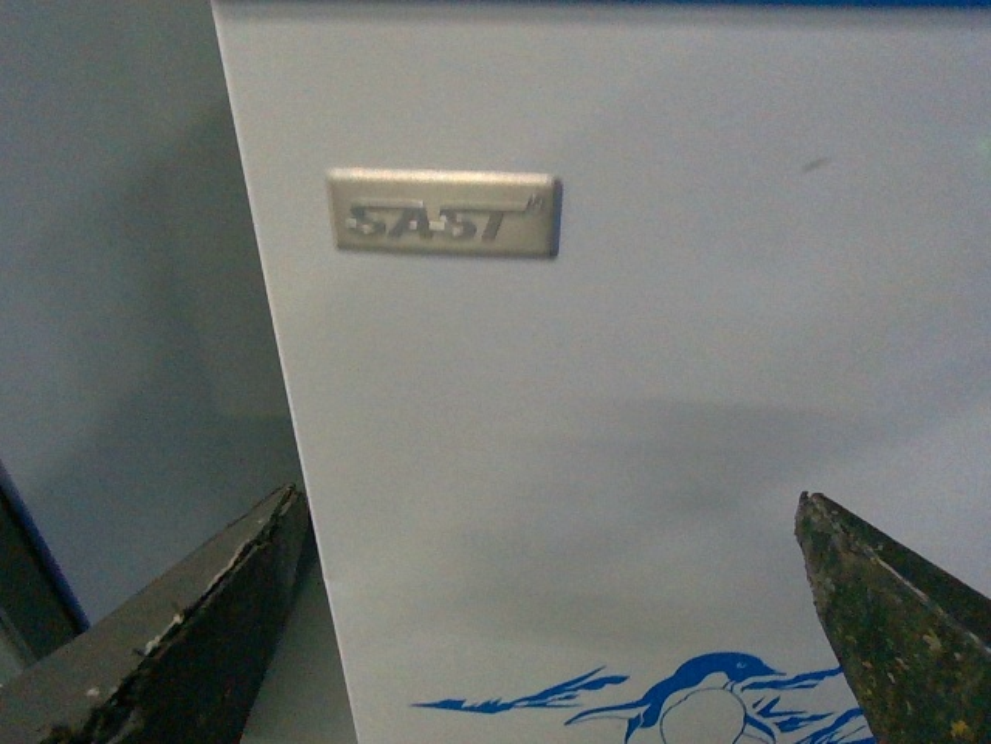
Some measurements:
1. How far must I push the gripper forward so the fingertips line up with the silver SAST badge @ (445,211) in mm? Return JSON.
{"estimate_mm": 108}
2. Vertical offset of the silver SAST badge @ (445,211) w.r.t. gripper axis, tool frame. [mm] Return JSON. Use signs: + is down.
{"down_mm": -21}
3. The silver SAST badge @ (445,211) sideways from the fingers: how far in mm? Return JSON. Positive means right.
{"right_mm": -23}
